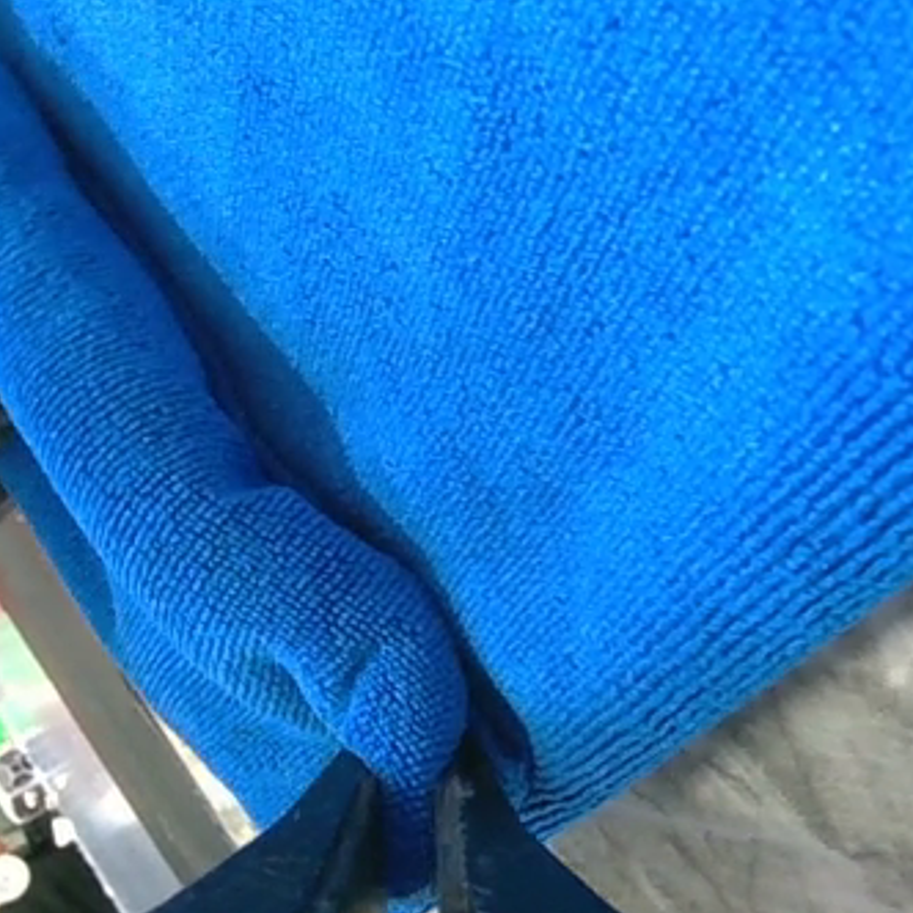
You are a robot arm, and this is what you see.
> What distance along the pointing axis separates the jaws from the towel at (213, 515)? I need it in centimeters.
1.1 centimeters in the pointing direction.
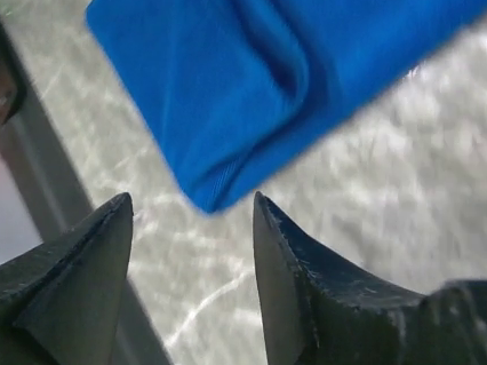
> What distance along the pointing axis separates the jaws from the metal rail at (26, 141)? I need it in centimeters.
21.1 centimeters in the pointing direction.
